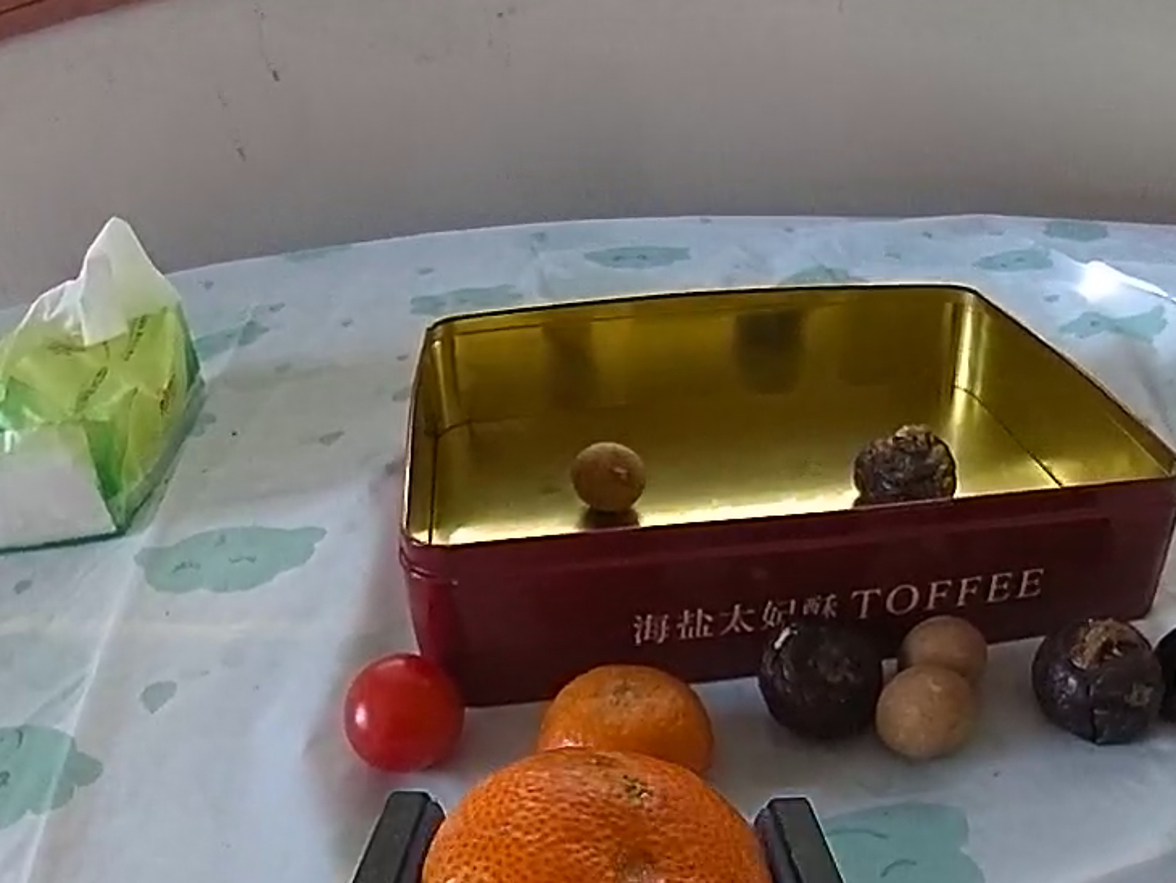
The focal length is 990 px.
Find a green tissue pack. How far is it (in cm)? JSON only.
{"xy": [57, 424], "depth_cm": 33.5}
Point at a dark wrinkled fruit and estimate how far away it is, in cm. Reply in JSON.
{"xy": [902, 468], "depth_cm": 33.1}
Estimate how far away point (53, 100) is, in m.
0.709
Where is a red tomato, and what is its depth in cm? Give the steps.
Pixel: (401, 713)
Endpoints: (342, 713), (464, 713)
Span in pixels = 464 - 342 = 122 px
Physical span ≈ 3.1 cm
Depth = focal length · physical span / span in pixels = 990 · 3.1 / 122 = 25.2 cm
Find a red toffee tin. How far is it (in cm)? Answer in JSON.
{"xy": [790, 608], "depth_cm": 26.6}
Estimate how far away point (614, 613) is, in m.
0.260
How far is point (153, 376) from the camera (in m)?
0.398
